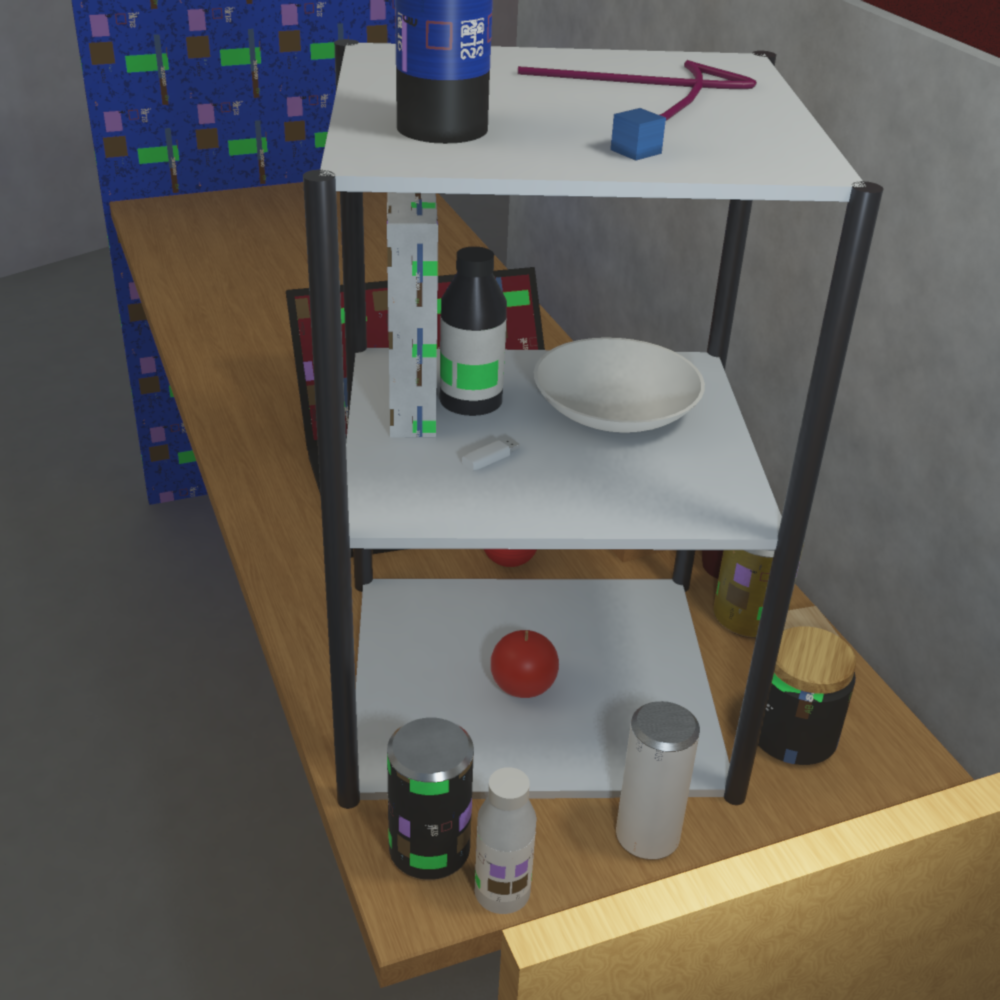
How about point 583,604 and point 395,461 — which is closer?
point 395,461

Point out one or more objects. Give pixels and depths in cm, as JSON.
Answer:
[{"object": "can", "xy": [429, 797], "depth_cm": 92.3}, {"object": "cube", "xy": [637, 133], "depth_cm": 76.4}]

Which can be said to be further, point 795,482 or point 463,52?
point 795,482

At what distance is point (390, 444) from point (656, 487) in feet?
0.704

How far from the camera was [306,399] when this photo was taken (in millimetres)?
1464

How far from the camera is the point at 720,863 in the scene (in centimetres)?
56.9

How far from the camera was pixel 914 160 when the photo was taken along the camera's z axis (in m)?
1.302

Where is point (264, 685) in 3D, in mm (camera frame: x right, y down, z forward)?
(-389, 306, 2042)

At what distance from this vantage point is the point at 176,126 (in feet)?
6.751

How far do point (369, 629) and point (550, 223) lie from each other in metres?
1.209

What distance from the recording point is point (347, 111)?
83.0cm

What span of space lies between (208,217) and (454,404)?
46.32 inches

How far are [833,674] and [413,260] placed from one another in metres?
0.494

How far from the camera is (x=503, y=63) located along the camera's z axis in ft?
3.070

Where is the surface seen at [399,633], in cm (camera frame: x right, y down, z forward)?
(-9.8, 13.0, 120.9)

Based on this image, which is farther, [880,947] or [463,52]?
[463,52]

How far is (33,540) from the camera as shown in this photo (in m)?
2.335

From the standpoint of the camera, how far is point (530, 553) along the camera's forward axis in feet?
4.244
